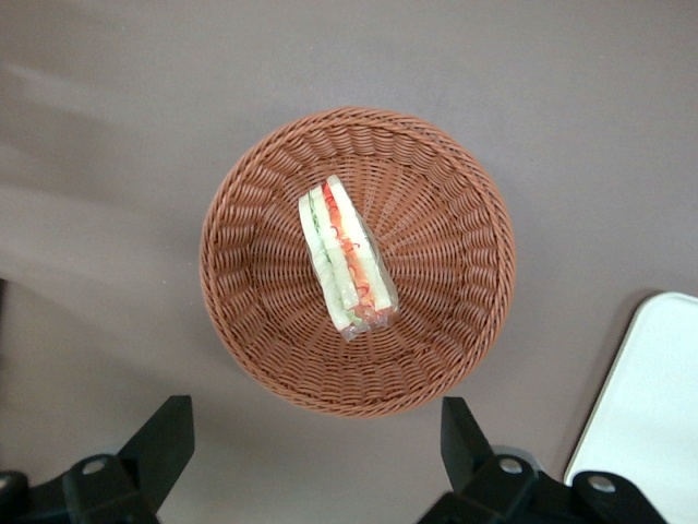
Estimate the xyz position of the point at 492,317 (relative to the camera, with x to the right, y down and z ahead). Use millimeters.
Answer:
(129, 45, 389)

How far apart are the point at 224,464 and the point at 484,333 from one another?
339mm

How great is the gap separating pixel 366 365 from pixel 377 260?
0.504 feet

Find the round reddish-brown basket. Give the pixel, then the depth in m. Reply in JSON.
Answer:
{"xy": [262, 349], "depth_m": 0.426}

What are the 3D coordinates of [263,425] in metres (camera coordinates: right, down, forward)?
(-0.102, 0.181, 0.485)

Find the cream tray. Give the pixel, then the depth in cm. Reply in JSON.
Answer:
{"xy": [656, 405], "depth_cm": 46.2}

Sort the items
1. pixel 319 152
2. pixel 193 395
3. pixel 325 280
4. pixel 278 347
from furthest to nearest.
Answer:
1. pixel 193 395
2. pixel 278 347
3. pixel 319 152
4. pixel 325 280

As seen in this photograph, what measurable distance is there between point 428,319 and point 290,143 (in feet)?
0.72

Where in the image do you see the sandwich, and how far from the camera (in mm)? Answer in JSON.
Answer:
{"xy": [347, 260], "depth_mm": 337}

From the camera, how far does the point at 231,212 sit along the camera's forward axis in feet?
1.29

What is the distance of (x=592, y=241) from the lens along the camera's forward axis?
0.43 meters

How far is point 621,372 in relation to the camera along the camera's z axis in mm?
456

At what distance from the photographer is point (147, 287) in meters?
0.46

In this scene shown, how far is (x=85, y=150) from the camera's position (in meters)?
0.43

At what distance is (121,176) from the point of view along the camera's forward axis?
43.6cm

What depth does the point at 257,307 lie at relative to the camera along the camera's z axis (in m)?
0.44

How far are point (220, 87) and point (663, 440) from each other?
23.88 inches

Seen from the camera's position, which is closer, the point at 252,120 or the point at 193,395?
the point at 252,120

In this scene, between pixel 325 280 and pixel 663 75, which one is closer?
pixel 325 280

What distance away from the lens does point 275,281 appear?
0.44 metres
